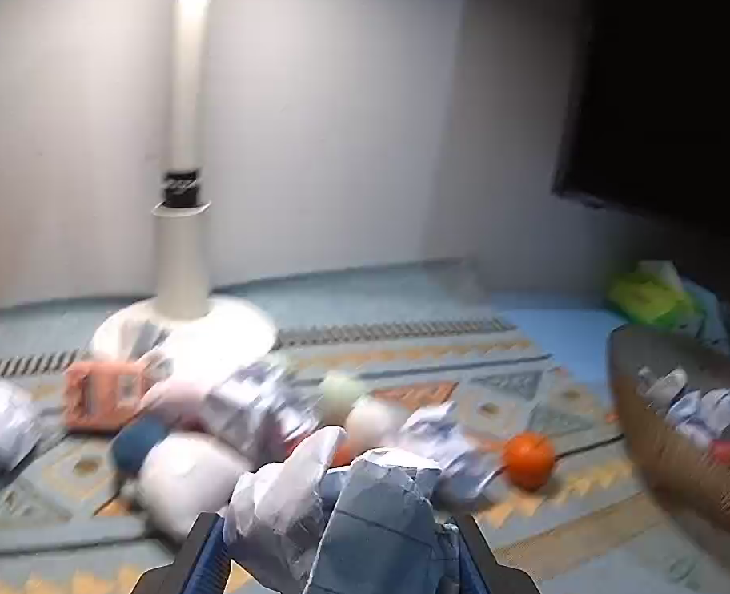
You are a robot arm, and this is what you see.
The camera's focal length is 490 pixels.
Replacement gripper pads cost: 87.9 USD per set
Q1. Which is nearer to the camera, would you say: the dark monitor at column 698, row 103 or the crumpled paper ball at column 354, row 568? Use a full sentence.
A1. Comparing how far the dark monitor at column 698, row 103 and the crumpled paper ball at column 354, row 568 are from the camera, the nearer is the crumpled paper ball.

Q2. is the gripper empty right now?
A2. no, it's holding crumpled paper

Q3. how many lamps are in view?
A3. There is one lamp.

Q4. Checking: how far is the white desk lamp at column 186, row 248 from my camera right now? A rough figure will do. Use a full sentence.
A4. The white desk lamp at column 186, row 248 lies at roughly 394 millimeters from the camera.

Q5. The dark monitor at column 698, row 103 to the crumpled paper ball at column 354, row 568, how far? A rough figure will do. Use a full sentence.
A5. Measured in 3D, the distance from the dark monitor at column 698, row 103 to the crumpled paper ball at column 354, row 568 is 693 millimeters.

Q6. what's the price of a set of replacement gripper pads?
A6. 87.9 USD

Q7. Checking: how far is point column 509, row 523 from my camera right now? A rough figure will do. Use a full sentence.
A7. The range from the camera to point column 509, row 523 is 270 millimeters.

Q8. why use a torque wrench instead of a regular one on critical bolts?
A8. It lets you tighten bolts to a set torque so they aren't too loose or overtightened.

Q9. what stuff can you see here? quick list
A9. crumpled paper, lamp, basket, round toys, patterned cloth, dark screen

